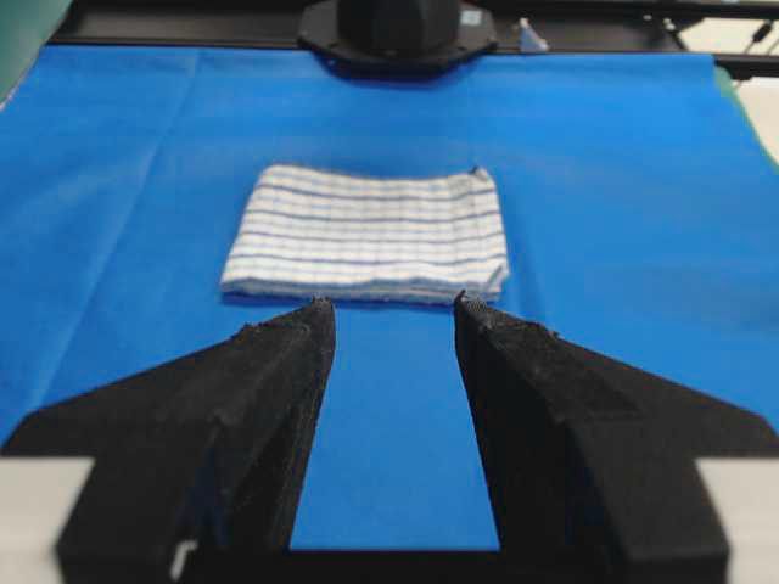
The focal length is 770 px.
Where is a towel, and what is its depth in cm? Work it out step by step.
Location: (320, 234)
Opposite edges: (238, 231), (504, 236)
Size in pixels = √((504 − 238)² + (236 − 231)²) = 266 px
Real size ≈ 18.5 cm
Distance = focal length × real size ÷ size in pixels = 770 × 18.5 ÷ 266 = 53.6 cm
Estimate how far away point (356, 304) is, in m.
0.505
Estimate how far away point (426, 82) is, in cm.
76.5
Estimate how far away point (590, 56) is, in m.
0.797
